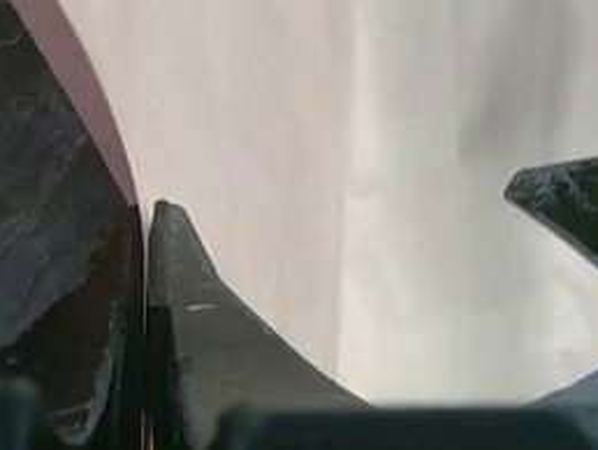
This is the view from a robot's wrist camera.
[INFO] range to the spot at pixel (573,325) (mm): 505
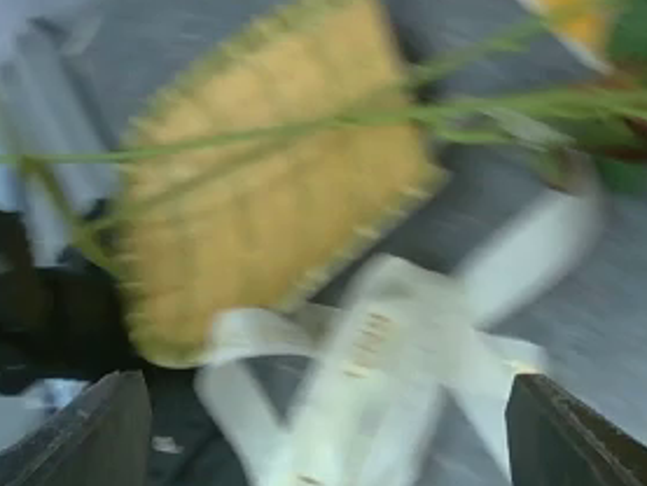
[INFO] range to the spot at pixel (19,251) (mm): 469
